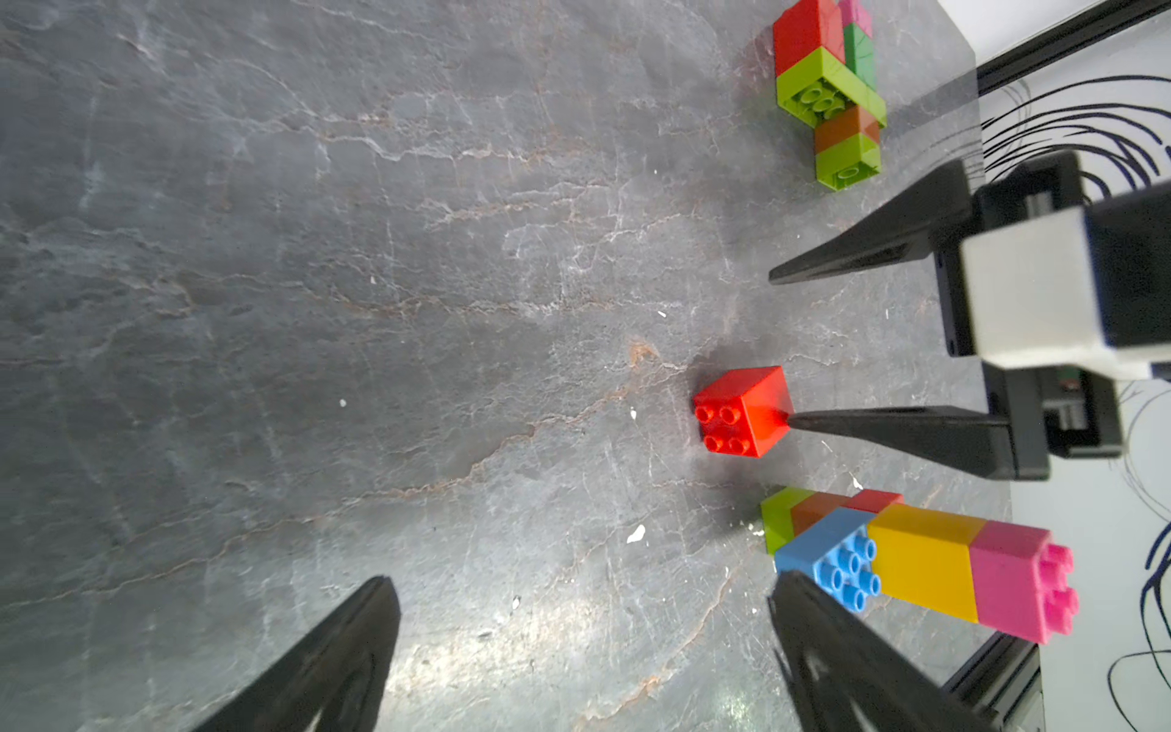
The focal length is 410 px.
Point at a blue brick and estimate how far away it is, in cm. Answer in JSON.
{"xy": [831, 552], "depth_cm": 18.5}
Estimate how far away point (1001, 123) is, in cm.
59.9
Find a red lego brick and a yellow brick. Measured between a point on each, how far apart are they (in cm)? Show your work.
Red lego brick: at (746, 405), depth ≈ 19.9 cm
Yellow brick: at (921, 565), depth ≈ 18.5 cm
Offset across the image ≈ 9.9 cm
Depth offset = 19.9 − 18.5 = 1.4 cm
Straight-line distance = √(offset across the image² + depth offset²) = √(9.9² + 1.4²) = 10.0 cm
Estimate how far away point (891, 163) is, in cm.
39.3
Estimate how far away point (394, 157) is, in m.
0.149
